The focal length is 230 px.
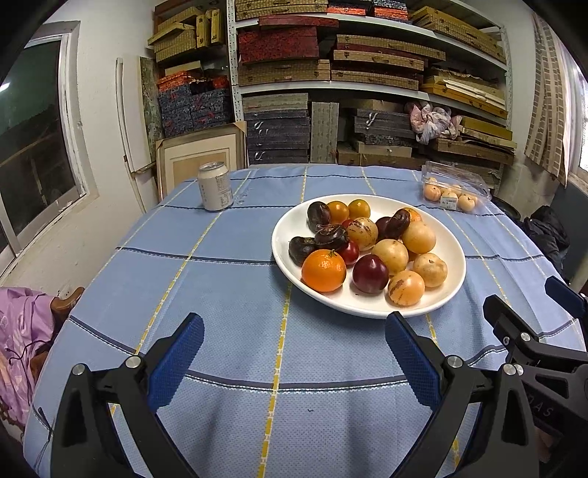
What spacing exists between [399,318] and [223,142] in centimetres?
137.8

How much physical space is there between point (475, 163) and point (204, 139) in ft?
5.802

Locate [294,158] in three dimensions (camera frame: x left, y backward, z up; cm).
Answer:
(0.4, -134.9, 57.9)

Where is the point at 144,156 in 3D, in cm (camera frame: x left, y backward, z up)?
(102.1, -119.3, 63.8)

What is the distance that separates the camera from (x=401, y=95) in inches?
39.52

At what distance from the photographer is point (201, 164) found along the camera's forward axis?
125.2 centimetres

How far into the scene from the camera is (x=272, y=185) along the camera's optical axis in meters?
0.529

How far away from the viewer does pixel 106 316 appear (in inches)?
8.49

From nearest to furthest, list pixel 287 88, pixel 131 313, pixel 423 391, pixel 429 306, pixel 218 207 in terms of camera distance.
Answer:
pixel 423 391 → pixel 429 306 → pixel 131 313 → pixel 218 207 → pixel 287 88

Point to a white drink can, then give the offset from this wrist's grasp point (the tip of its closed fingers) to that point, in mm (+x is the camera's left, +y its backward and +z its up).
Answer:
(215, 185), offset (153, -275, 159)

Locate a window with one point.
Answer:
[33, 139]

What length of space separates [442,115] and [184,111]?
168.7cm

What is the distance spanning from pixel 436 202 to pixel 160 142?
1.585 metres

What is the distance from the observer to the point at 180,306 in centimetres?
24.4

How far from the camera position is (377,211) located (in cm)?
37.4

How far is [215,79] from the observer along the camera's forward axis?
3.910 feet

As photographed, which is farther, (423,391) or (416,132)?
(416,132)

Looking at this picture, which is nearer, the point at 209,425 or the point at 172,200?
the point at 209,425

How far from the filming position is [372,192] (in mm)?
479
